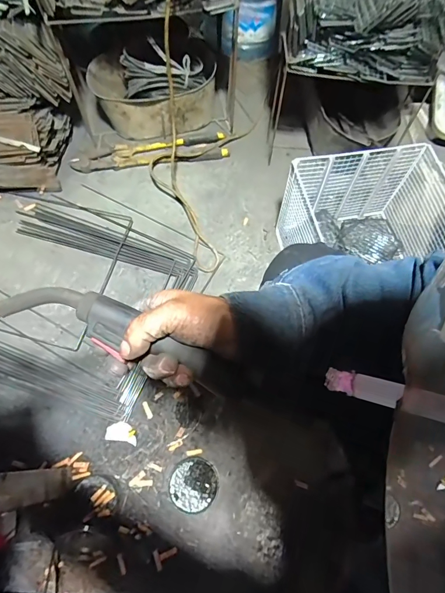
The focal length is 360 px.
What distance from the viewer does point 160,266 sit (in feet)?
2.933

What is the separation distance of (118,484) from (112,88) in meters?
0.967

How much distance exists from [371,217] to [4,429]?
988 millimetres

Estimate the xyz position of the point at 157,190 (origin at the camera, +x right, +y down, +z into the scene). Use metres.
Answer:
(-0.169, -0.287, 0.984)

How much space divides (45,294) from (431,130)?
0.900 metres

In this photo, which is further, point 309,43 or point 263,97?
point 263,97

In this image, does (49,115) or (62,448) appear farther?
(49,115)

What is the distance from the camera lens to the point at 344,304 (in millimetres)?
320

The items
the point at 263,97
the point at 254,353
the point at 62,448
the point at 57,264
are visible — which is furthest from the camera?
the point at 263,97

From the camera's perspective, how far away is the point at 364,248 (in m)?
0.888

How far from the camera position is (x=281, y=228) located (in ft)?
2.898

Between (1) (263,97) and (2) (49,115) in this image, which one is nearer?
(2) (49,115)

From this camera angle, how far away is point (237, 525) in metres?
0.698

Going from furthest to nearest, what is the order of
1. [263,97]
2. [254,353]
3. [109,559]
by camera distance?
1. [263,97]
2. [109,559]
3. [254,353]

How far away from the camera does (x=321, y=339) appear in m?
0.332

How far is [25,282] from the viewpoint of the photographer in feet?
2.933

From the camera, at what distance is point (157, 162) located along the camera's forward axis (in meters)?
1.014

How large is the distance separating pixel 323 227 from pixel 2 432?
85.9 cm

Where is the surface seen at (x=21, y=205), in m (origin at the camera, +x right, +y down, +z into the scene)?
(-0.507, -0.233, 0.954)

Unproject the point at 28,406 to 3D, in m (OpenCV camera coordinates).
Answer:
(-0.401, 0.229, 0.787)

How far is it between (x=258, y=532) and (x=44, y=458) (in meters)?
0.445

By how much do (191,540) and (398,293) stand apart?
2.073ft

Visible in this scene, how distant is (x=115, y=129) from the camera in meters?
1.020
